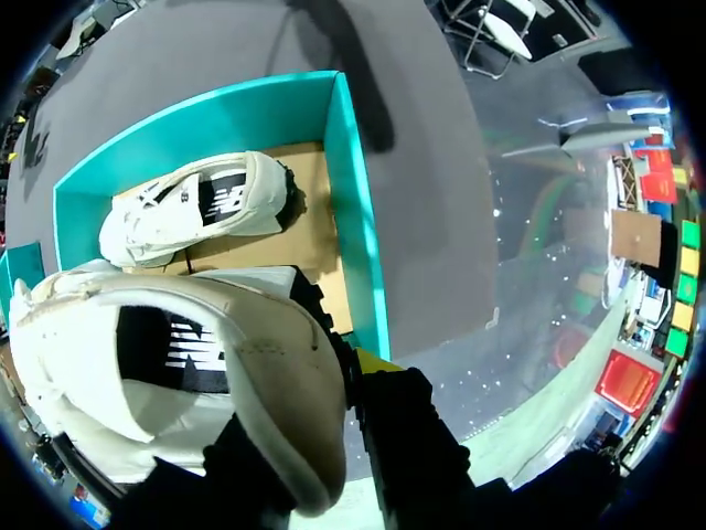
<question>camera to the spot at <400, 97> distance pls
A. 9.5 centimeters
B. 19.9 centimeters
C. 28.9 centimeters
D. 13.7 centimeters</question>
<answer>C</answer>
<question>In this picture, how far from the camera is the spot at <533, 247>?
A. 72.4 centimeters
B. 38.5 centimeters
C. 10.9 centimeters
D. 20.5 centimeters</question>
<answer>B</answer>
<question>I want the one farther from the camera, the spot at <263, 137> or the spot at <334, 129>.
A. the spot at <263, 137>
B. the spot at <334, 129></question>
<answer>A</answer>
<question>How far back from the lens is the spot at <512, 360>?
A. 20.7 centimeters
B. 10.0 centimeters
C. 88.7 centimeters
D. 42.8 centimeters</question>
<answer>D</answer>
